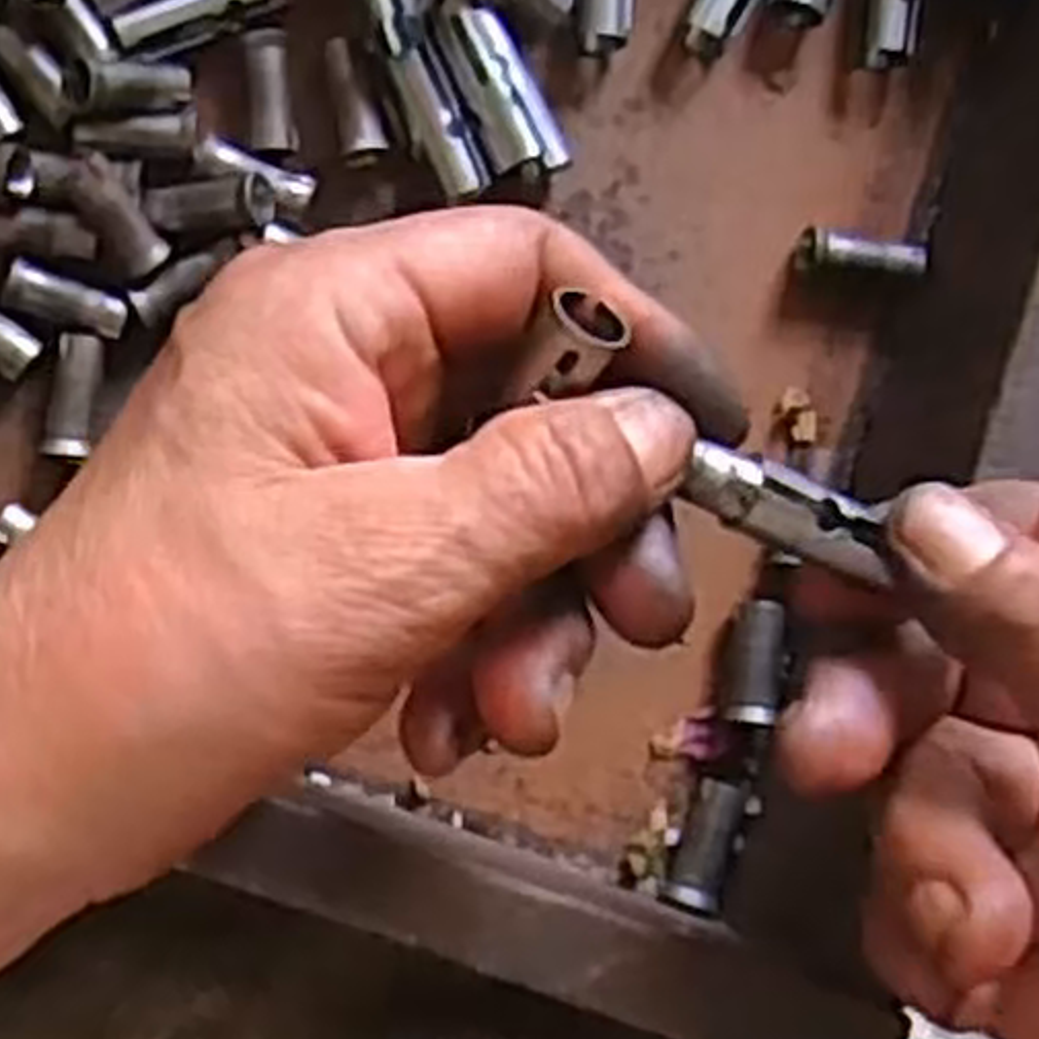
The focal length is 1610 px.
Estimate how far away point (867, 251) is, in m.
0.332
